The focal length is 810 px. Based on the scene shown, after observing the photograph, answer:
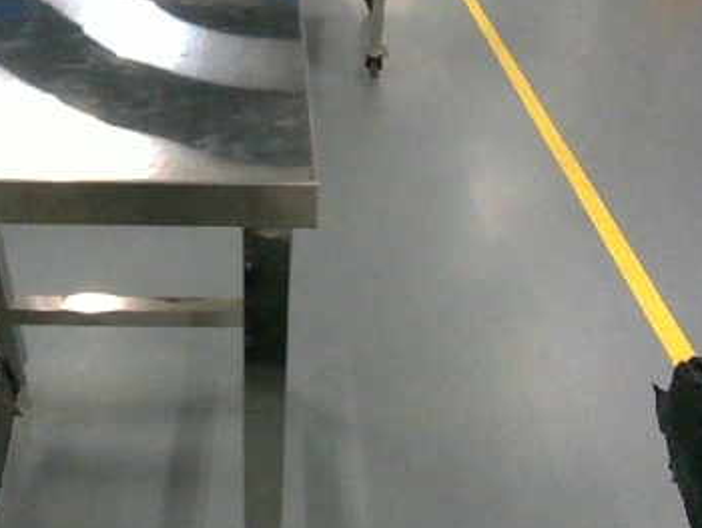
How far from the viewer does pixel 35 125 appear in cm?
62.1

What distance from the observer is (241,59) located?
76.6cm

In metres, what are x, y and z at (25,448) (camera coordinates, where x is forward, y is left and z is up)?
(1.343, 0.554, -0.315)

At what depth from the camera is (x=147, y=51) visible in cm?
77.1

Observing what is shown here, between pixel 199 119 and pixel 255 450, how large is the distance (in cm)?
29.8

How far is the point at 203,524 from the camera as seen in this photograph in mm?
1255

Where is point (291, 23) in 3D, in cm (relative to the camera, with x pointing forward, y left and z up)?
(86.0, 6.5, 26.2)

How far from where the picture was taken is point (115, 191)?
55.3 centimetres

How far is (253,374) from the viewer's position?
0.672 m

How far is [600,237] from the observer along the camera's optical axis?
6.712ft

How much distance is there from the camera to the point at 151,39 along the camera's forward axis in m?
0.801

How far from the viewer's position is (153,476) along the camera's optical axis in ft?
4.327

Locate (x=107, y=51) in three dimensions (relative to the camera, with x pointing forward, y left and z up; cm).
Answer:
(76.6, 24.1, 21.0)
